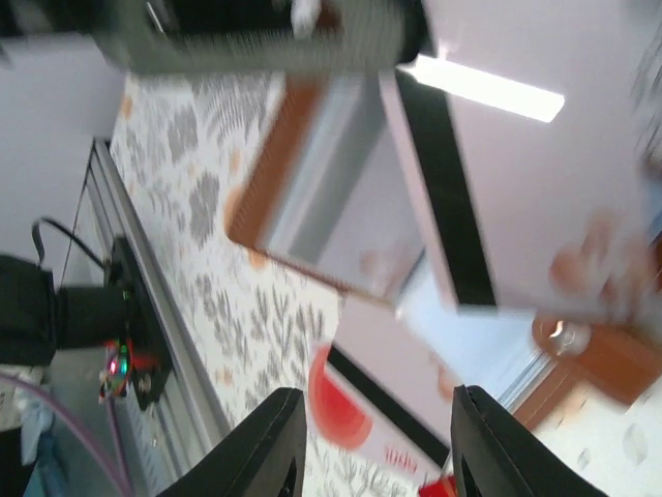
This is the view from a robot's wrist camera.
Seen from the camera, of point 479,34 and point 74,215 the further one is point 74,215.
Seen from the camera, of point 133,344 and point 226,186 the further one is point 133,344.
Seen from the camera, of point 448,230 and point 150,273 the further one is point 150,273.
